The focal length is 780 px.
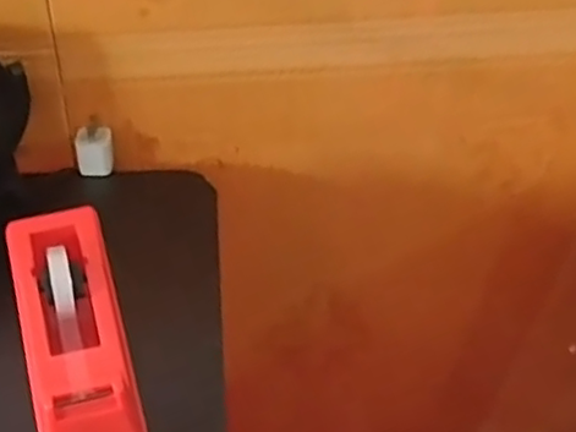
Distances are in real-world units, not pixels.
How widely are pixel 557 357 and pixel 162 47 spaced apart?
0.580m

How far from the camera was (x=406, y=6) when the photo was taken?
0.586 m

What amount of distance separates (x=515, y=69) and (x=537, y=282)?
264 millimetres

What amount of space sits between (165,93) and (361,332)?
1.204 feet

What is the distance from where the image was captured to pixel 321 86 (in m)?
0.627

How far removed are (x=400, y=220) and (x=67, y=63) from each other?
1.094 feet

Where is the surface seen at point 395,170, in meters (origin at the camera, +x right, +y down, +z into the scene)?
(0.085, -0.037, 0.691)

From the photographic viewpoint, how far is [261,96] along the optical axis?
0.623 meters

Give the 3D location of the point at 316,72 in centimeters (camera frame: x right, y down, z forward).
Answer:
(1.7, -10.9, 61.9)

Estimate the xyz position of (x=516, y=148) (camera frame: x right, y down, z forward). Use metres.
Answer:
(0.176, -0.053, 0.676)

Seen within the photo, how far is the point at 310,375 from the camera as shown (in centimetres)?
88.1

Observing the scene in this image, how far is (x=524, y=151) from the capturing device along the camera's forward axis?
2.224 ft

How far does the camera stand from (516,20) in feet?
1.962

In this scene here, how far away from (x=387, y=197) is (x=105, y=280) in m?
0.333

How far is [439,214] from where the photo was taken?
2.412ft

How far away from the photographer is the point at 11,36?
546 millimetres

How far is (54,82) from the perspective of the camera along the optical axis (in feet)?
1.895
